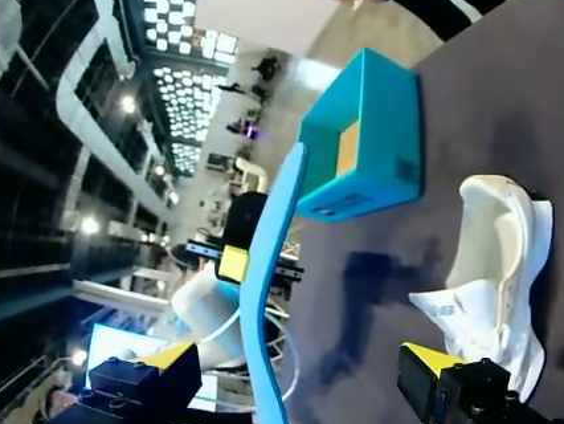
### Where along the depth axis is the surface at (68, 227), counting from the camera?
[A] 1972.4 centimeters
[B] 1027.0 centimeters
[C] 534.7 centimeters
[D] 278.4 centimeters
C

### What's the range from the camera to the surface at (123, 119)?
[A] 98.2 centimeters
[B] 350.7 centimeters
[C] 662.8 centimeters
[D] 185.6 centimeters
C

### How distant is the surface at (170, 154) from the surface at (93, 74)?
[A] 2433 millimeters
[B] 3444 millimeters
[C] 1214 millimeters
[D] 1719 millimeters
B

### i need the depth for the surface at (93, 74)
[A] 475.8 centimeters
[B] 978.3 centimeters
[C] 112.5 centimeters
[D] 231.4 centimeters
A

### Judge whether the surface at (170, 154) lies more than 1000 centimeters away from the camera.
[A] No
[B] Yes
A

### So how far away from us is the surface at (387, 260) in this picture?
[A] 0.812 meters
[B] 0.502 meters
B

